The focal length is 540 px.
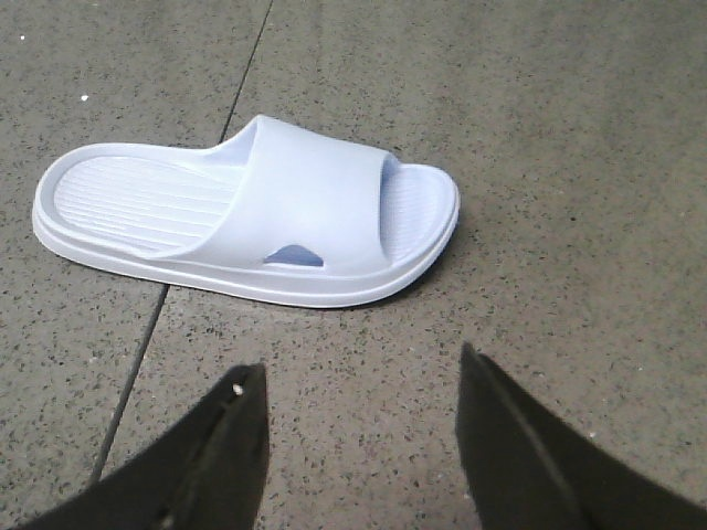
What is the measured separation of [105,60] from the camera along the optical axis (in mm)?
441

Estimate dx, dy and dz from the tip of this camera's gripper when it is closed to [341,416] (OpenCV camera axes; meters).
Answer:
(-0.007, 0.046, 0.140)

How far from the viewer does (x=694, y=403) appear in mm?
270

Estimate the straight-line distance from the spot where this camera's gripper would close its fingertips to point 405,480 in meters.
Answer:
0.14

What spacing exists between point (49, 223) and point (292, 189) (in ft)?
0.43

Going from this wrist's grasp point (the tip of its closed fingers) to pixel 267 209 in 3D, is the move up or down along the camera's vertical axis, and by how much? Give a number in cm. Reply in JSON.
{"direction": "up", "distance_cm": 5.4}

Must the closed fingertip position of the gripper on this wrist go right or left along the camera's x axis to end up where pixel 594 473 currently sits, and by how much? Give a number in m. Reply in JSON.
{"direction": "right", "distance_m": 0.029}

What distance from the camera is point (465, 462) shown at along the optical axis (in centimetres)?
11.1

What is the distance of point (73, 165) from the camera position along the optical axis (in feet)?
1.04

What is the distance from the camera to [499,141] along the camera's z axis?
0.40 meters

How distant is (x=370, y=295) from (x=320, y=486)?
0.10 m

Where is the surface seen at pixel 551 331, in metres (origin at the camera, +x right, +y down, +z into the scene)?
(0.108, 0.043, 0.293)

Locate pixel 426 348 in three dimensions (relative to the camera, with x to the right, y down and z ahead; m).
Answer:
(0.040, 0.050, 0.283)

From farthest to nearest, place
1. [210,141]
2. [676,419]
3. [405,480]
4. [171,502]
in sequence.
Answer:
[210,141] → [676,419] → [405,480] → [171,502]

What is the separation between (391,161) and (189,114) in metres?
0.17

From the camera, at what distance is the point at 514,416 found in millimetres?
86

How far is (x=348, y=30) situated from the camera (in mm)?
491

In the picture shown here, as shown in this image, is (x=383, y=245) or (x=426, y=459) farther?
(x=383, y=245)

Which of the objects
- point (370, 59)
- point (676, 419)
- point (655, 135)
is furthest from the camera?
point (370, 59)

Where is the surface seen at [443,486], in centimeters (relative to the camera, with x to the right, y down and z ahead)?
(4.1, 10.2, 23.9)

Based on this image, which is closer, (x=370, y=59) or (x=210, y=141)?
(x=210, y=141)

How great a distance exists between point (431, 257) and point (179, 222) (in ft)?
0.46

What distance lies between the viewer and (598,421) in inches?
10.31

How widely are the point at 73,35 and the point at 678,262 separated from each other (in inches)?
19.19

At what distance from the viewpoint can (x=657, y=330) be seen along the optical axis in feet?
0.97

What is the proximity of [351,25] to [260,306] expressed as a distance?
1.028 ft

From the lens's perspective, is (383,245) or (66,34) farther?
(66,34)
